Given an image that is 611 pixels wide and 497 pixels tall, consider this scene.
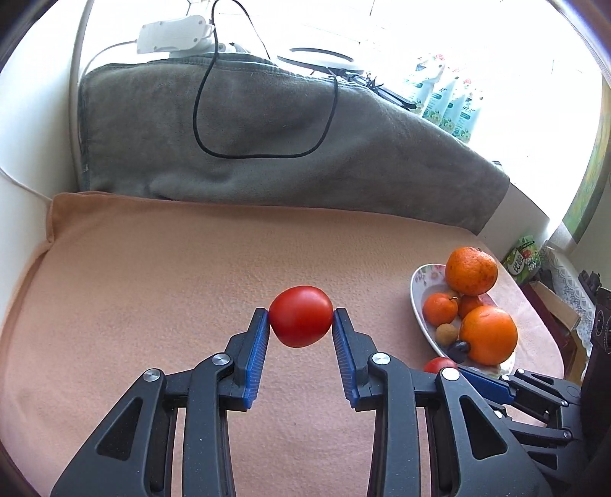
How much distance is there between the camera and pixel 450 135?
0.30m

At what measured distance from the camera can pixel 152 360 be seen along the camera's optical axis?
139 mm

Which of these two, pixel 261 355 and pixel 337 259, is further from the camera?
pixel 337 259

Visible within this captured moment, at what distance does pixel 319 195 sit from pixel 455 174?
0.882 ft

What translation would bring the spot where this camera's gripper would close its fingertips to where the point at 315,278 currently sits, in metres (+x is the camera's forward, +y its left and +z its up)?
(0.121, -0.016, 0.008)

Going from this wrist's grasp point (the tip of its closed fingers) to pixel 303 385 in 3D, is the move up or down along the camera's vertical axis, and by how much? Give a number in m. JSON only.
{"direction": "down", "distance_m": 0.066}

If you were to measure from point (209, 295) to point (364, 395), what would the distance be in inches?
6.76

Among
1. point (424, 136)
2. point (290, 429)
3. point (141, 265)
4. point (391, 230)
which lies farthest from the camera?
point (391, 230)

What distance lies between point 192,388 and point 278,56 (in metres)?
0.65

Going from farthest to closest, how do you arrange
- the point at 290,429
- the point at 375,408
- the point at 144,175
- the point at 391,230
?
the point at 391,230 > the point at 144,175 > the point at 290,429 > the point at 375,408

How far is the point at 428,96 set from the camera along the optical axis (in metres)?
0.39

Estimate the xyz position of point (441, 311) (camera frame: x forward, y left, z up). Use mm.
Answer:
(213, -150, -61)

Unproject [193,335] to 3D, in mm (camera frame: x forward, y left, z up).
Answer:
(168, 87, -65)

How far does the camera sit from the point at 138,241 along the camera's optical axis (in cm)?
22.0

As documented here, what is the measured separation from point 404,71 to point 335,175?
0.42 meters

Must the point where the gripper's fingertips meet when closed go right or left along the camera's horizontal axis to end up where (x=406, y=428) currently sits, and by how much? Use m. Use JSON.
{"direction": "right", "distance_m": 0.029}

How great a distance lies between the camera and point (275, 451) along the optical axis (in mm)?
115

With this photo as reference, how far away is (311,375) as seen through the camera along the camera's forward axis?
0.17m

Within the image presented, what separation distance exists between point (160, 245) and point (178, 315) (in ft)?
0.31

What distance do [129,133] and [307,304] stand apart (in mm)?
293

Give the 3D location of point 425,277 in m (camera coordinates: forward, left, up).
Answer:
(0.263, -0.155, -0.029)

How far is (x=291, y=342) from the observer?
0.11 meters

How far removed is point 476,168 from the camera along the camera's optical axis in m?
0.34

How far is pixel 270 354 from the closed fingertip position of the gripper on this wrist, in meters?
0.07

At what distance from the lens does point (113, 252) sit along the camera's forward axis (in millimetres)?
197

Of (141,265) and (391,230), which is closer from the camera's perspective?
(141,265)

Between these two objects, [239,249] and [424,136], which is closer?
[239,249]
